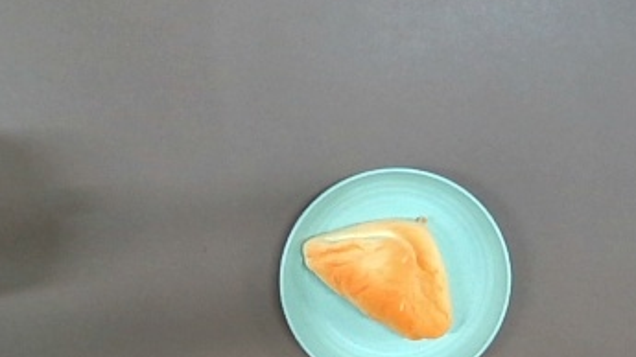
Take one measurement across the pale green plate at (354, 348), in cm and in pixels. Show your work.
True span ≈ 20.0 cm
Opposite edges: (281, 279), (509, 279)
Apparent span = 509 - 281 = 228 px
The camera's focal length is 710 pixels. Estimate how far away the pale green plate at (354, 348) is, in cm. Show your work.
Depth = focal length × true span / apparent span = 710 × 20.0 / 228 = 62.3 cm
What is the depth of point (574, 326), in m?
0.65
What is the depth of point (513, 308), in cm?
64.2
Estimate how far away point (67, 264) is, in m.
0.63
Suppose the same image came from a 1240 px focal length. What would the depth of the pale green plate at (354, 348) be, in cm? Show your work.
Depth = focal length × true span / apparent span = 1240 × 20.0 / 228 = 108.8 cm
